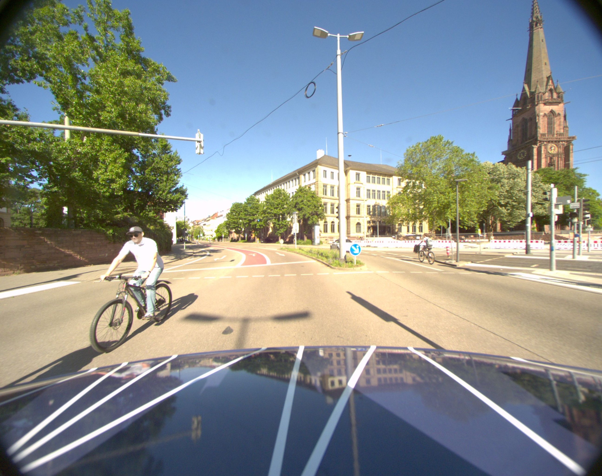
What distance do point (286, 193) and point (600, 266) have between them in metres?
48.7

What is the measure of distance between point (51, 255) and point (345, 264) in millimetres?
16195

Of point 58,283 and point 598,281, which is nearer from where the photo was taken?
point 598,281

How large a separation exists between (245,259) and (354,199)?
43.4 m

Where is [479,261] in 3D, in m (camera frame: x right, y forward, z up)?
(11.49, 13.70, -1.38)

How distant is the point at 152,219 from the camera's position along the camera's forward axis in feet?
90.5

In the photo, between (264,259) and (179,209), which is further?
(179,209)

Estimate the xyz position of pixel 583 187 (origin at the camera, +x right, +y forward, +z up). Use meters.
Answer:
(68.78, 51.63, 12.92)

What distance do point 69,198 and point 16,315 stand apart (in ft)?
39.9

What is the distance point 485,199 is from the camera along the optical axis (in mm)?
38518

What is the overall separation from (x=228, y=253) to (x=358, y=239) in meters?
28.8

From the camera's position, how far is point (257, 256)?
19.6 meters

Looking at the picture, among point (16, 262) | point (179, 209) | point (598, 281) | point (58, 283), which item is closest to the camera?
point (598, 281)

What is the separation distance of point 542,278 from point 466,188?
1425 inches

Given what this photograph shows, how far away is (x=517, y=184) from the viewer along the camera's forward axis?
3725cm

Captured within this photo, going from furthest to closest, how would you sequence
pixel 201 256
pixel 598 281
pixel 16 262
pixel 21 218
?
pixel 21 218 → pixel 201 256 → pixel 16 262 → pixel 598 281

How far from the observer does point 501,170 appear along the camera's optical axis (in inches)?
1555

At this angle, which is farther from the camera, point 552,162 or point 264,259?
point 552,162

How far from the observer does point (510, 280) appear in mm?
8062

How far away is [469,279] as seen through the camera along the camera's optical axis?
329 inches

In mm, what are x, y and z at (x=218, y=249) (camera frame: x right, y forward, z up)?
(-13237, 33297, -1516)

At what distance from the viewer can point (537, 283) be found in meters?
7.49

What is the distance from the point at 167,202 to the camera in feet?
101
